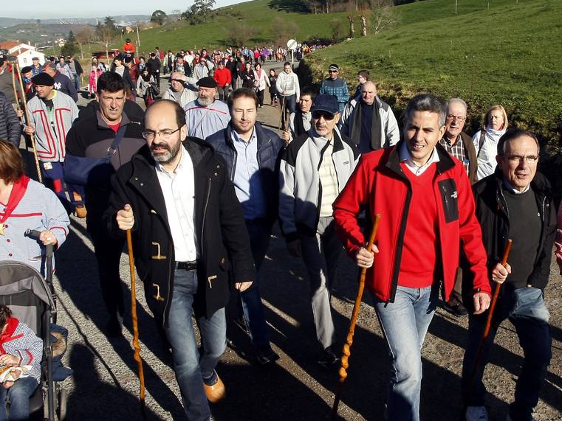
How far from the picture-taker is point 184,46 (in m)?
76.3

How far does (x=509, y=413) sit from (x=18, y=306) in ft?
12.1

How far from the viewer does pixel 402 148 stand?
11.3 ft

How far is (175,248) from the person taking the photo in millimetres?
3843

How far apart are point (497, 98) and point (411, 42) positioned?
20.9 metres

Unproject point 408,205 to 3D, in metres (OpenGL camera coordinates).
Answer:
(0.78, 0.03, -3.33)

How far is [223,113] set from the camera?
277 inches

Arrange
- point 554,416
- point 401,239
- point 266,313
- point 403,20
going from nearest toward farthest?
1. point 401,239
2. point 554,416
3. point 266,313
4. point 403,20

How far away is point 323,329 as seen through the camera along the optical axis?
4871 millimetres

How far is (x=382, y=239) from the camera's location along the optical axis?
11.3 ft

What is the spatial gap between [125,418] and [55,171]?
191 inches

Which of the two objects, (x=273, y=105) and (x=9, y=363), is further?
(x=273, y=105)

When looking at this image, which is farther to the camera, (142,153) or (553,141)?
(553,141)

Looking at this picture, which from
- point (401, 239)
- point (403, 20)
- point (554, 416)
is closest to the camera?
point (401, 239)

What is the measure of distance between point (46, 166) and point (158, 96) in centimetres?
1592

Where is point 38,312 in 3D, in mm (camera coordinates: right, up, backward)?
(-1755, -760, -4356)

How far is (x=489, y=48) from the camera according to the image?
2265cm

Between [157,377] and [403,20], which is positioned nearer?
[157,377]

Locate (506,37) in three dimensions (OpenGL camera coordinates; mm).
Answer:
(10502, 8108, -25102)

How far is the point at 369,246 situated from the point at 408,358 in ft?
2.41

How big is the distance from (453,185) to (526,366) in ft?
4.63

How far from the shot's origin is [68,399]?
469 centimetres

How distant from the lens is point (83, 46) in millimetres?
68782
